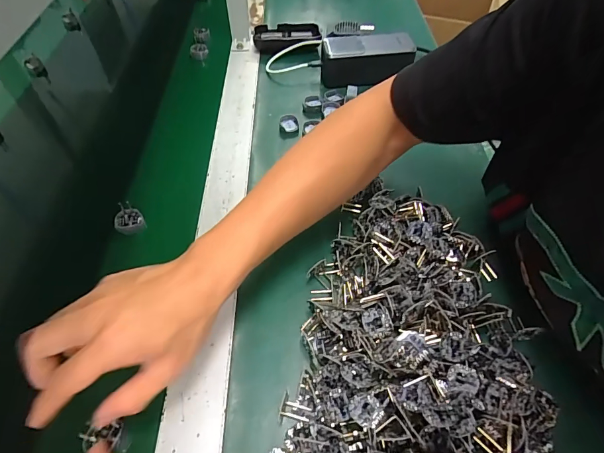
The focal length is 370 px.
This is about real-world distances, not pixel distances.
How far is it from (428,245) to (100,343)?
0.933ft

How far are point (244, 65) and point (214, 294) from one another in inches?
16.85

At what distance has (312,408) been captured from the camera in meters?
0.292

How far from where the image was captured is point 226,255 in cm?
28.6

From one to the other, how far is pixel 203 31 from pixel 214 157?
12.50 inches

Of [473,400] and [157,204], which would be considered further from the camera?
[157,204]

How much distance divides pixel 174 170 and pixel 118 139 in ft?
2.517

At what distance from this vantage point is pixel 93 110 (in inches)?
51.22

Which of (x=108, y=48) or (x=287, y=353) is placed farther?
(x=108, y=48)

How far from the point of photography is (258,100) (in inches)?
20.96

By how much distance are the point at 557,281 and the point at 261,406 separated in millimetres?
247

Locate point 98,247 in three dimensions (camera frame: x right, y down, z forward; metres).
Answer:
(-0.543, 0.056, 0.997)

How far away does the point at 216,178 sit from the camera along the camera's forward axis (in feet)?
1.466

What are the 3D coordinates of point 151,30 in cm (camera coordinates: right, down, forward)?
(-47.0, -61.2, 116.5)

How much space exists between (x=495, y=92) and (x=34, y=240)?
1006 mm

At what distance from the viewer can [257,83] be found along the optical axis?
1.820ft

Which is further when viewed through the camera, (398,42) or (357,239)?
(398,42)

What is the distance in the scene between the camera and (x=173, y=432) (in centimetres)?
28.6

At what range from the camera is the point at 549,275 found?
0.936 feet

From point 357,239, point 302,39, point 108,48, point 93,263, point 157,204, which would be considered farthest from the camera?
point 108,48

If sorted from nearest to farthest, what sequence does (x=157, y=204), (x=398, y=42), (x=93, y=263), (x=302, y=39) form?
(x=398, y=42) < (x=302, y=39) < (x=157, y=204) < (x=93, y=263)

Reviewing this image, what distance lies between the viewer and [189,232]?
34.53 inches

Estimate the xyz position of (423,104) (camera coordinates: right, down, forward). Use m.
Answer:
(0.101, -0.101, 0.311)
